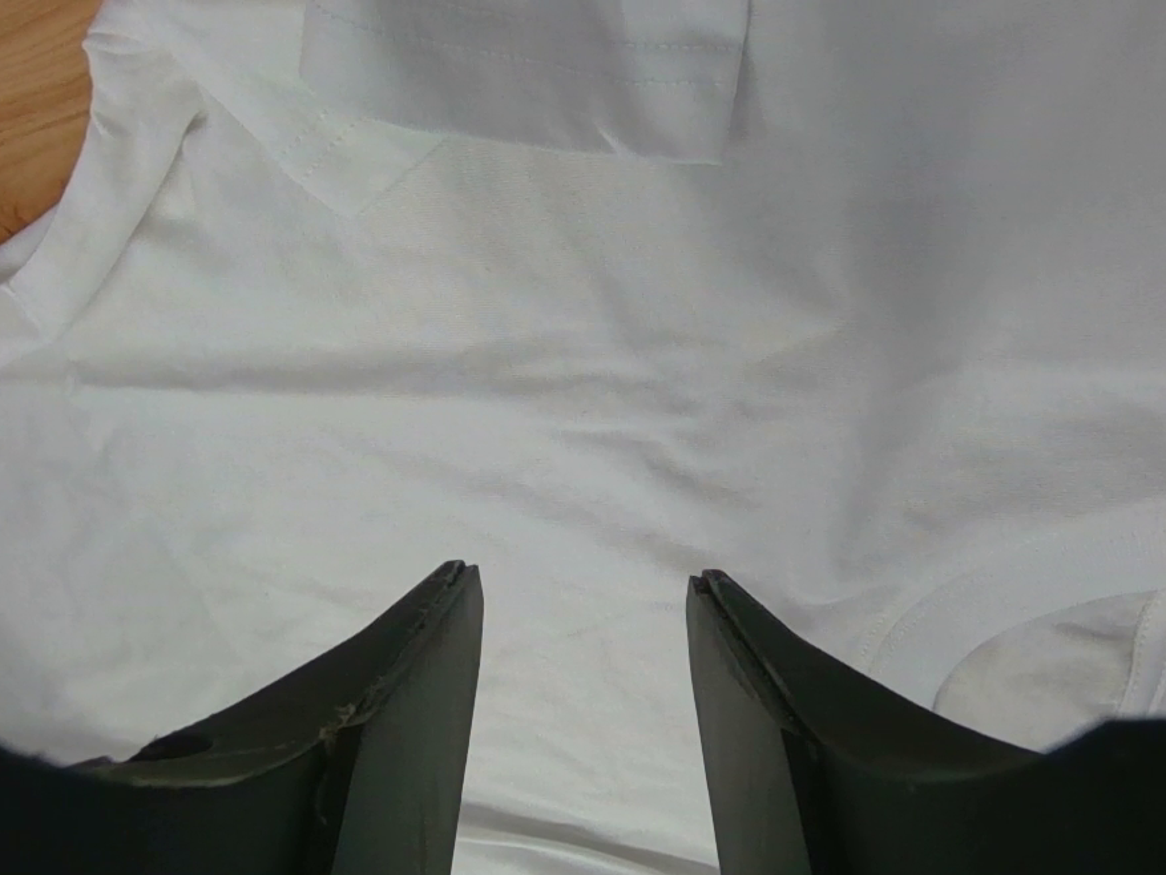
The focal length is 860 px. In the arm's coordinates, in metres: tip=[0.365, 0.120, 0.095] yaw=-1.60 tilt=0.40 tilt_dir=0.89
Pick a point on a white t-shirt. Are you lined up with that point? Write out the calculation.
White t-shirt: pixel (602, 297)
Spot straight below the gripper: (686, 363)
Error right in the image ≈ -0.021 m
Error up in the image ≈ 0.014 m
Image right, in the arm's axes = (cos(yaw), sin(yaw)) = (cos(-1.60), sin(-1.60)) = (-0.029, -1.000)
Image up, in the arm's axes = (-sin(yaw), cos(yaw)) = (1.000, -0.029)
Move = error right × image right + error up × image up = -0.021 × (-0.029, -1.000) + 0.014 × (1.000, -0.029) = (0.015, 0.021) m
Target = tip + move = (0.365, 0.120) + (0.015, 0.021) = (0.380, 0.141) m
Distance to move = √(0.015² + 0.021²) = 0.026 m
Lined up (within 0.02 m)? 0.026 ≥ 0.02, so no
